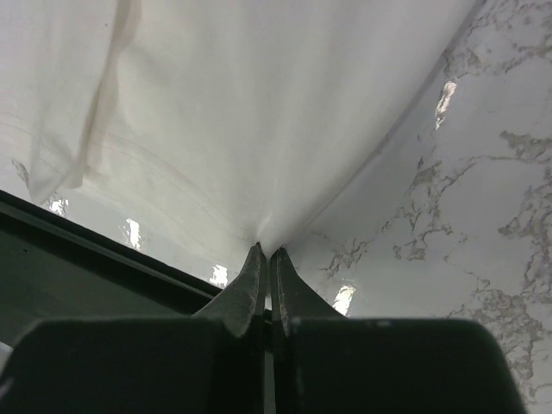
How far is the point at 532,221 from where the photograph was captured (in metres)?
0.12

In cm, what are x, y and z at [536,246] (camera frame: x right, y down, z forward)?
(9.3, 1.4, 11.8)

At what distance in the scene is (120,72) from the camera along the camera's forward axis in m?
0.14

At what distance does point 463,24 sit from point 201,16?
0.09 metres

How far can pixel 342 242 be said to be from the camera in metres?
0.14

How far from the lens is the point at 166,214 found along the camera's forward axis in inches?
6.39

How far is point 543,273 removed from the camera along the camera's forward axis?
12.1cm

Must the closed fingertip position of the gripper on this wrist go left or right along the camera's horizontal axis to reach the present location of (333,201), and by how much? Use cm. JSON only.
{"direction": "right", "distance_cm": 2.5}

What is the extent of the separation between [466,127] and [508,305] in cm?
7.4

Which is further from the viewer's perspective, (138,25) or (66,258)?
(66,258)

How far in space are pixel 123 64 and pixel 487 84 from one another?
132mm

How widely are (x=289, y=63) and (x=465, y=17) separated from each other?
0.05 m

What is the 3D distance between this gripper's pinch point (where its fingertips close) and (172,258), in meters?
0.06

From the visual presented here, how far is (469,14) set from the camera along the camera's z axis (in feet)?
0.32

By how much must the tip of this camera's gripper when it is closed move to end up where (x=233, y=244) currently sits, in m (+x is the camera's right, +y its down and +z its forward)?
(-0.017, -0.004, 0.008)

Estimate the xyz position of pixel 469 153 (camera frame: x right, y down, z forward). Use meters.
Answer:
(0.065, -0.018, 0.112)

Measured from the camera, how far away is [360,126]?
0.388 feet

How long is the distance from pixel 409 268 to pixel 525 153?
0.190 ft

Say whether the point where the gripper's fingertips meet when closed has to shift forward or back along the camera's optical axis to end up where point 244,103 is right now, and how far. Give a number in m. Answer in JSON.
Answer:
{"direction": "back", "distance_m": 0.022}

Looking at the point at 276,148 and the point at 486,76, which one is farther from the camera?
the point at 276,148

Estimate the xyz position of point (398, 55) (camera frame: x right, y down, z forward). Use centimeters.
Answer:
(4.0, -4.8, 10.6)

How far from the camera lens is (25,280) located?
0.728 feet

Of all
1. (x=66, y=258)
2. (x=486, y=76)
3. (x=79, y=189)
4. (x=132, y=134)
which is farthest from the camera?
(x=66, y=258)

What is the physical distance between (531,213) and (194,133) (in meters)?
0.13

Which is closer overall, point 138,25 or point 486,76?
point 486,76

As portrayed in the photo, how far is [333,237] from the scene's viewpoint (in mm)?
141

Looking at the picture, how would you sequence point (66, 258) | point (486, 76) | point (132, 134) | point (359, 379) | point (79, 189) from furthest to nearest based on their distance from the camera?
point (66, 258)
point (79, 189)
point (132, 134)
point (486, 76)
point (359, 379)
